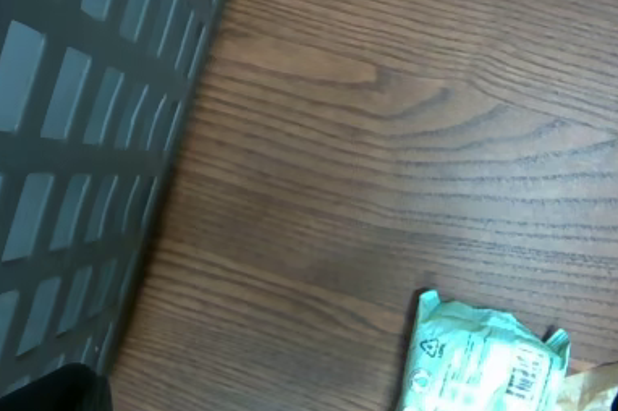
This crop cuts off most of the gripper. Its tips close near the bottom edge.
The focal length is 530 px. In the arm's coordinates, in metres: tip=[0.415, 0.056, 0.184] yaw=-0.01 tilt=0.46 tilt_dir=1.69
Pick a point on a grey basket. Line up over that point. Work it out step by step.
Grey basket: pixel (25, 23)
Spot straight below the gripper: (373, 273)
Gap right in the picture: about -0.081 m
Gap up in the picture: about 0.078 m
Picture right, in the arm's axes = (cos(yaw), sin(yaw)) = (cos(-0.01), sin(-0.01)) = (1.000, -0.010)
Picture up, in the arm's axes = (-sin(yaw), cos(yaw)) = (0.010, 1.000)
Move = gap right * picture right + gap up * picture up = -0.081 * (1.000, -0.010) + 0.078 * (0.010, 1.000) = (-0.080, 0.079) m
Target = tip + move = (0.415, 0.056) + (-0.080, 0.079) = (0.335, 0.135) m
Distance to move = sqrt((-0.080)^2 + 0.079^2) = 0.112 m
Lined up before the move (within 0.02 m)? 0.112 >= 0.02, so no
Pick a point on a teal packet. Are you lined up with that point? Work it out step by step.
Teal packet: pixel (486, 371)
Spot straight below the gripper: (373, 273)
Gap right in the picture: about 0.056 m
Gap up in the picture: about -0.043 m
Picture right, in the arm's axes = (cos(yaw), sin(yaw)) = (cos(-0.01), sin(-0.01)) = (1.000, -0.010)
Picture up, in the arm's axes = (-sin(yaw), cos(yaw)) = (0.010, 1.000)
Move = gap right * picture right + gap up * picture up = 0.056 * (1.000, -0.010) + (-0.043) * (0.010, 1.000) = (0.056, -0.044) m
Target = tip + move = (0.415, 0.056) + (0.056, -0.044) = (0.471, 0.012) m
Distance to move = sqrt(0.056^2 + (-0.044)^2) = 0.071 m
Lined up (within 0.02 m)? 0.071 >= 0.02, so no
